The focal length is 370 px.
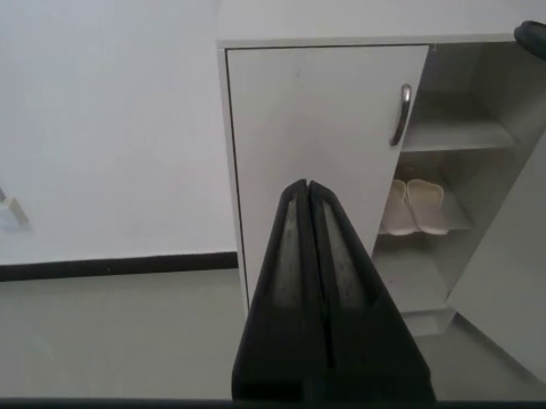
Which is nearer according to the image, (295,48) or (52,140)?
(295,48)

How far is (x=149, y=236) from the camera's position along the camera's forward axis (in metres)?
1.107

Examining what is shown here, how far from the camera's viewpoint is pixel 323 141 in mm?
564

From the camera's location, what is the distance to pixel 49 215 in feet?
3.359

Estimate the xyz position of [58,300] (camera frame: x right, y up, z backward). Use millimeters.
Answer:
(-650, -292, -1130)

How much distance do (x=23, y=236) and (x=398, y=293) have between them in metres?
1.065

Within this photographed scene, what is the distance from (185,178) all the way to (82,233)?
0.369 metres

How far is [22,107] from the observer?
0.816 meters

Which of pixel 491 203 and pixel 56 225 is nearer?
pixel 491 203

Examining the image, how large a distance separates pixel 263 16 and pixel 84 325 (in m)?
0.988

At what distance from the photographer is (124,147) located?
89.9cm

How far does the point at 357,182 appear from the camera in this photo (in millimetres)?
631

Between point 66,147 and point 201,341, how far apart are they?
619 millimetres

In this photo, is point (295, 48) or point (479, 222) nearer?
point (295, 48)

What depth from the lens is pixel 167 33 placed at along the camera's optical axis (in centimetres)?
73.7

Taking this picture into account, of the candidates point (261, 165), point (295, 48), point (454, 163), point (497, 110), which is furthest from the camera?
point (454, 163)

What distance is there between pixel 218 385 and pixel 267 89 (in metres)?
0.799

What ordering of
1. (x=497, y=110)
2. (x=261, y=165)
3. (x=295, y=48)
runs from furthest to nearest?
(x=497, y=110), (x=261, y=165), (x=295, y=48)

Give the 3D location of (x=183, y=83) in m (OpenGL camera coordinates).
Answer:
(-0.191, 0.260, -0.804)

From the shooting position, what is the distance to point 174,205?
103.2 centimetres

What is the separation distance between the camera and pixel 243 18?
49.9 cm

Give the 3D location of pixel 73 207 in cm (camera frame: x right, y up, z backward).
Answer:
(-53.9, -0.8, -101.1)

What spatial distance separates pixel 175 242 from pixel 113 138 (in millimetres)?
378
